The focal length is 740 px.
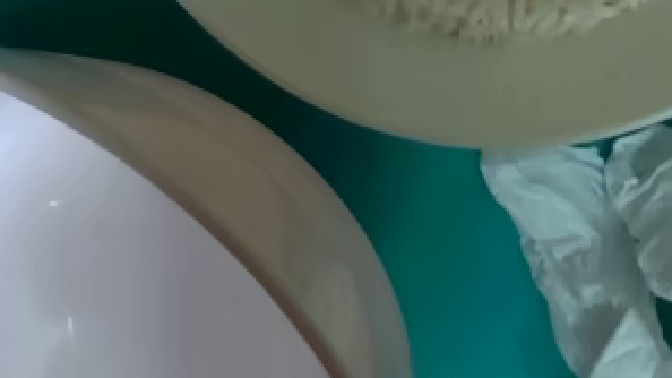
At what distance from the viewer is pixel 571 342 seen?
0.14 m

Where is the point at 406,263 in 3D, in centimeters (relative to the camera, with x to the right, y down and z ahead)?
(1.6, 1.7, 16.7)

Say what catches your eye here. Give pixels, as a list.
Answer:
- pink bowl [28,290]

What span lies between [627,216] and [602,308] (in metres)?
0.02

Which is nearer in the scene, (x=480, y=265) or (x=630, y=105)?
(x=630, y=105)

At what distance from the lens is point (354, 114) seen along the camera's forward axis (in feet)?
0.35

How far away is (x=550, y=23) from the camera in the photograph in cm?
13.2

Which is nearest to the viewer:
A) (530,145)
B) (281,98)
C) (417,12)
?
(530,145)

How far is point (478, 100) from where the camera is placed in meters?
0.12

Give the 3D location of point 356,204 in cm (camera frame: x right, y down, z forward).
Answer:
(0.5, 0.4, 16.4)

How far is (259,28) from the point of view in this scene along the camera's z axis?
0.374 ft

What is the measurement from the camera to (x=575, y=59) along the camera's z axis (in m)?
0.12

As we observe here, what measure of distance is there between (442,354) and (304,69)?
0.09 metres

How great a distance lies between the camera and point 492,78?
123mm

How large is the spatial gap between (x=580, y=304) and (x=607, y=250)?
1.2 cm

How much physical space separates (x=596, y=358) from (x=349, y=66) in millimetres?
71

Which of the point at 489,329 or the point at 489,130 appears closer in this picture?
the point at 489,130

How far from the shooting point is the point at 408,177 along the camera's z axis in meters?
0.16
